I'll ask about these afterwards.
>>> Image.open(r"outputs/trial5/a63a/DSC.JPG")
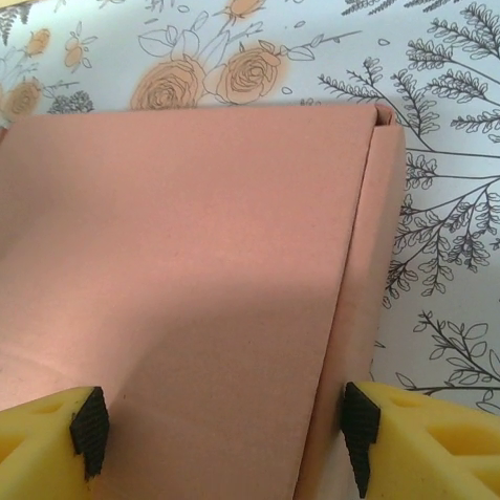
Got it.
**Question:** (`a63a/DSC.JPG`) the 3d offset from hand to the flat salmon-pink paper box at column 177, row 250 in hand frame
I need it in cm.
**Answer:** 1.3 cm left, 2.4 cm up and 3.1 cm forward, relative to the hand.

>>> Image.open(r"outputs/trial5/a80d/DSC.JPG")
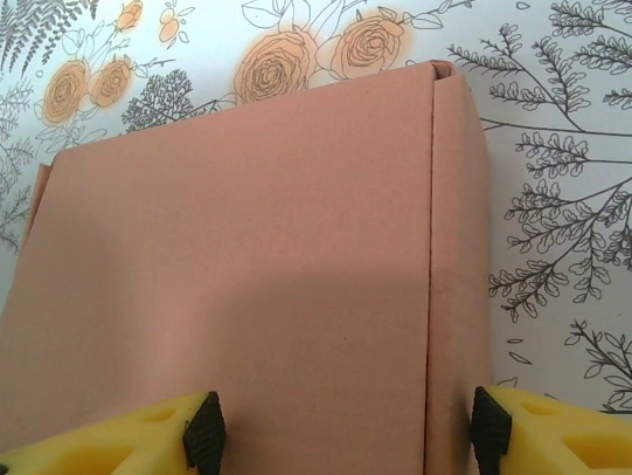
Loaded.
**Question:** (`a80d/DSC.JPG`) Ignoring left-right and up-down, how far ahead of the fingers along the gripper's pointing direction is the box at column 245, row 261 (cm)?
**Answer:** I'd say 2.5 cm.

